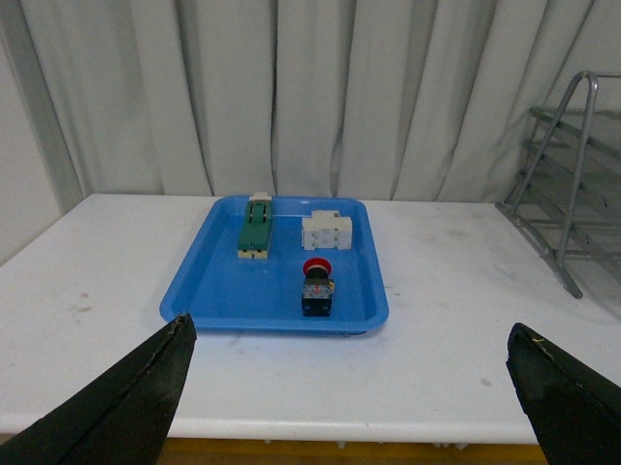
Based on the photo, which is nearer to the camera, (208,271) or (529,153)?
(208,271)

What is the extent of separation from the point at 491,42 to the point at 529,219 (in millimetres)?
294

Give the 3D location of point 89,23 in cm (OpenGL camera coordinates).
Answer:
(-32.5, 31.7, -56.6)

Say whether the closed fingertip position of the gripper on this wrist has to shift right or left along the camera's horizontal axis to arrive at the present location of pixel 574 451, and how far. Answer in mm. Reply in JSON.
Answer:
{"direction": "right", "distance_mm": 44}

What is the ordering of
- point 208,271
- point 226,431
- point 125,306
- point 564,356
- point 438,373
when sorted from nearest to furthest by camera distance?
point 564,356
point 226,431
point 438,373
point 125,306
point 208,271

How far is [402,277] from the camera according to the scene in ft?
1.782

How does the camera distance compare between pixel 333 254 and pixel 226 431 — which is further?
pixel 333 254

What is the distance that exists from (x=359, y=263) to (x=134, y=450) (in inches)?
19.60

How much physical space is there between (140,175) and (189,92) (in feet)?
0.619

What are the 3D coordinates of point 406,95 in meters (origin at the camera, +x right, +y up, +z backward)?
(0.155, 0.231, -0.623)

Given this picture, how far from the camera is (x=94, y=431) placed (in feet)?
0.207

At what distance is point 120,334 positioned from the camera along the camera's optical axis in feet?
1.448

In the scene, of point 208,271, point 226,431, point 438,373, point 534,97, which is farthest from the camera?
point 534,97

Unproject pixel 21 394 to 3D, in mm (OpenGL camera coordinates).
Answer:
(-281, -153, -374)

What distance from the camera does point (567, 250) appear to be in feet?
1.865

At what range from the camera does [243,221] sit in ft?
2.195

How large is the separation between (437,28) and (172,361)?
0.618m

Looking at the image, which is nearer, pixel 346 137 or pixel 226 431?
pixel 226 431

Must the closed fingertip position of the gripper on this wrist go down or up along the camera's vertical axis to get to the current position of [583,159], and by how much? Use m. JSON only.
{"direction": "up", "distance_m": 0.122}

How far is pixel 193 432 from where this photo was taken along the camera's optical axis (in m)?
0.349

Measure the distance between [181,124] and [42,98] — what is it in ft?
0.726

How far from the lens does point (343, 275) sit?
0.542m

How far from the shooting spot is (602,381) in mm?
76

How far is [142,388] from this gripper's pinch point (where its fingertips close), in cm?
5.0

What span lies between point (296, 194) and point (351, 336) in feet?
1.141

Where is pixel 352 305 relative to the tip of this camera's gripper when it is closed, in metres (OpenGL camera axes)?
(0.045, -0.063, -0.386)

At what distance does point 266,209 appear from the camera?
62.9 centimetres
